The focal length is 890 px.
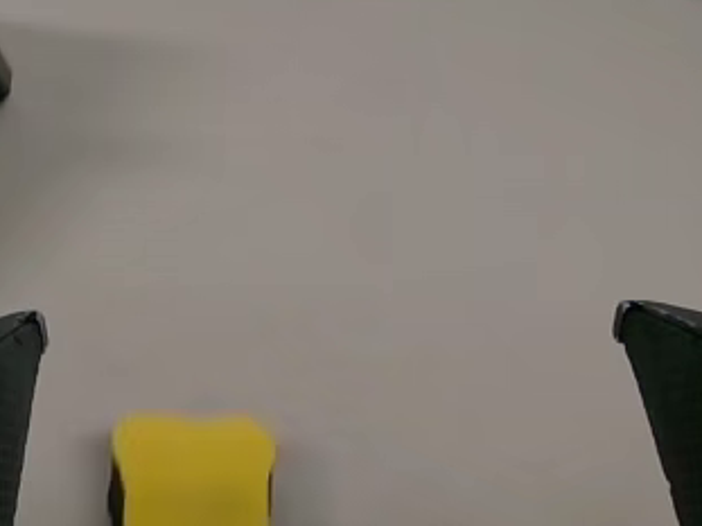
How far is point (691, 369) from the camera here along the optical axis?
9.4 cm

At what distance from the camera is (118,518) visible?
18.1 cm

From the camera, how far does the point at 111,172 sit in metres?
0.287

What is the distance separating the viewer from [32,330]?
0.098m

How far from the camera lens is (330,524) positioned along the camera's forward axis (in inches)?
8.03

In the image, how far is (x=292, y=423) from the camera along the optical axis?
0.224 m

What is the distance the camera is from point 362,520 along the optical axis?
0.677 feet

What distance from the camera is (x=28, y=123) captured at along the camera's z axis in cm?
29.6
